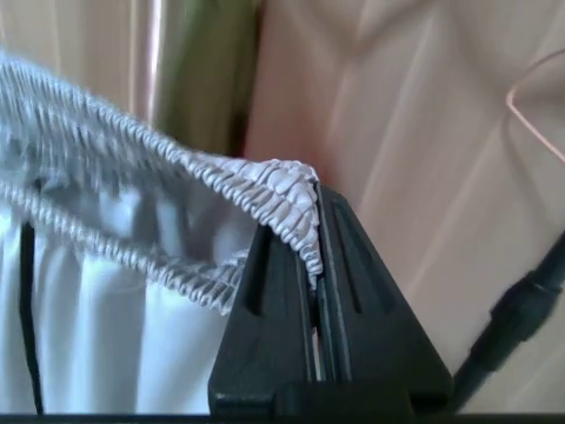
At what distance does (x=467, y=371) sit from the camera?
1.076ft

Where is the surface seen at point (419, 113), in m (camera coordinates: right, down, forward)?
(0.158, -0.113, 0.440)

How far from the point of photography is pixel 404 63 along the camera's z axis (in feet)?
1.40

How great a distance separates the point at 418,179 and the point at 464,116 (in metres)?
0.09

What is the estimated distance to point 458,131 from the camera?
427 millimetres

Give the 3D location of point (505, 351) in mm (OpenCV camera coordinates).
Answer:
(174, 109, 297)

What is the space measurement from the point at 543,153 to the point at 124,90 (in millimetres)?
588

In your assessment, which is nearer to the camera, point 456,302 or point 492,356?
point 492,356

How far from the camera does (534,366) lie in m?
0.49

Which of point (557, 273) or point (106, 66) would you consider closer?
point (557, 273)

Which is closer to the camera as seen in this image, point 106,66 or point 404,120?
point 404,120

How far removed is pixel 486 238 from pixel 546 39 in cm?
21.7

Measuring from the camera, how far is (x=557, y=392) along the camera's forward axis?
19.42 inches

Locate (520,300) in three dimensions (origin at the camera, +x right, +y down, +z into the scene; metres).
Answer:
(0.173, 0.065, 0.276)

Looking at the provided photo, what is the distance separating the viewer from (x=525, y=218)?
16.66 inches

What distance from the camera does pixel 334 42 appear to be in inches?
17.78

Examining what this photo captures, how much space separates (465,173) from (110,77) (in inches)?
21.46

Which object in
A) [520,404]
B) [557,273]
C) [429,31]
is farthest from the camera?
[520,404]

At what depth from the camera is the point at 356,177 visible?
51.2cm

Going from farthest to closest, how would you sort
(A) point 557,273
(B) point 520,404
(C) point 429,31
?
(B) point 520,404 → (C) point 429,31 → (A) point 557,273

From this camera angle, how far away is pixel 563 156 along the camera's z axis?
0.38 meters

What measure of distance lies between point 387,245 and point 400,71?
0.751 ft

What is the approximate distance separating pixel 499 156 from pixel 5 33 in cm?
78.8
